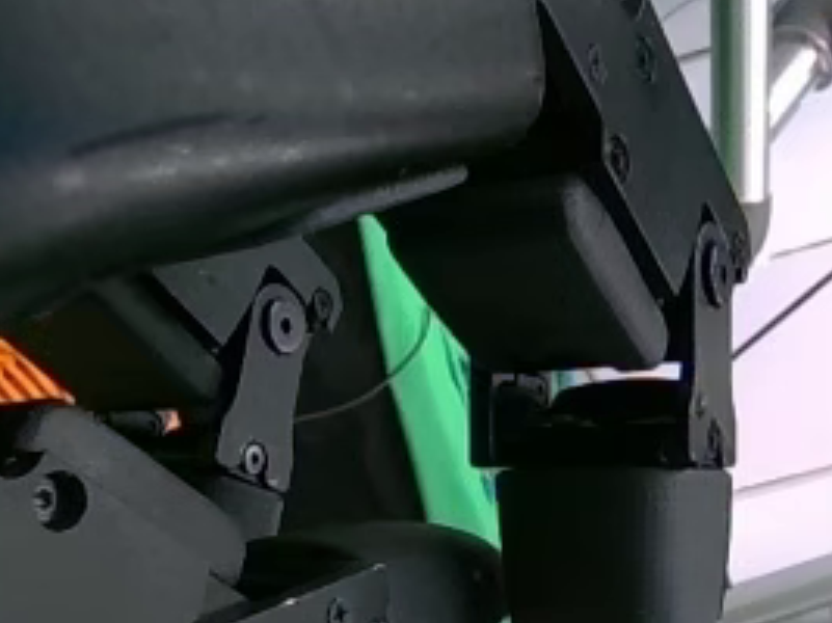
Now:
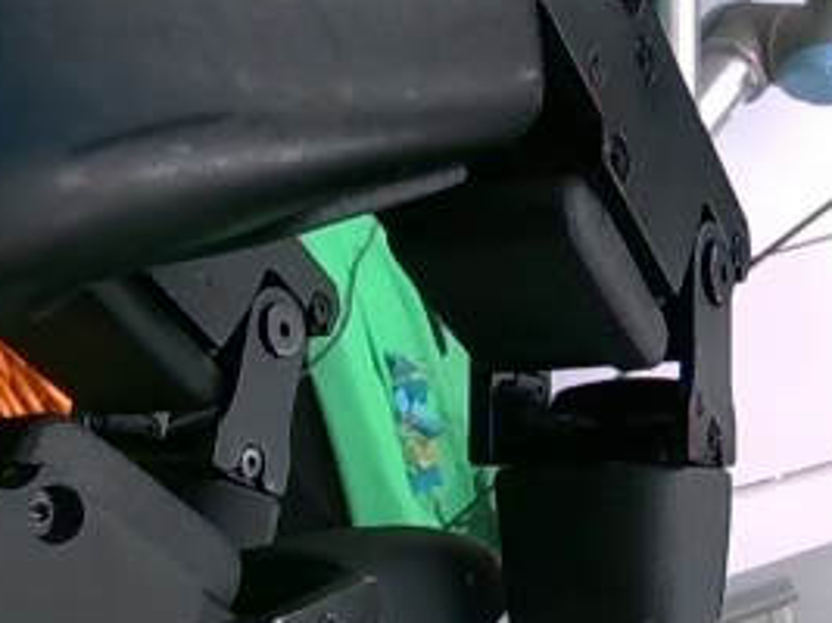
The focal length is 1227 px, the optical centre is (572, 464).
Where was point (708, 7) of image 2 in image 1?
out of view
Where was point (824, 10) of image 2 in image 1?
out of view
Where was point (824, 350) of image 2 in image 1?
out of view
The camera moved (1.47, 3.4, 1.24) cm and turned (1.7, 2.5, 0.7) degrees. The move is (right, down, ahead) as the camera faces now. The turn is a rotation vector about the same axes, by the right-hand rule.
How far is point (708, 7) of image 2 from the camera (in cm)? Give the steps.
In image 1: out of view, so can't triangulate
Estimated depth ≈ 167.5 cm
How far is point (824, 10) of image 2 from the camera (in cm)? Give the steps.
In image 1: out of view, so can't triangulate
Estimated depth ≈ 157.7 cm
